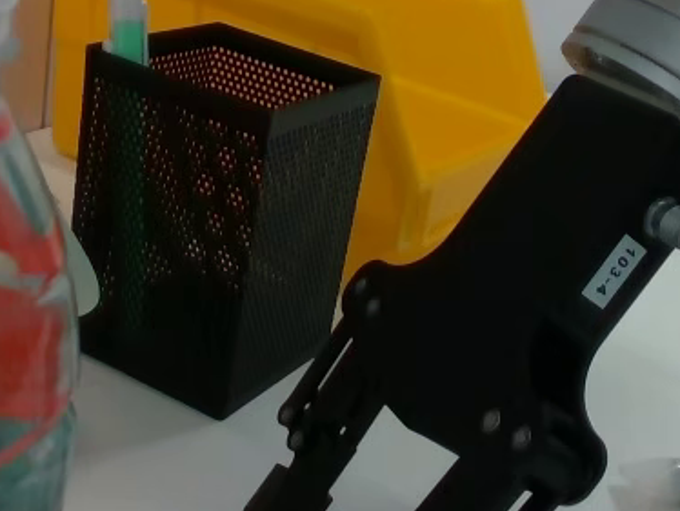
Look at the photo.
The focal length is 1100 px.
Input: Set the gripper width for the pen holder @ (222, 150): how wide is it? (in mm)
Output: about 96 millimetres
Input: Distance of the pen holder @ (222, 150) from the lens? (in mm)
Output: about 336 millimetres
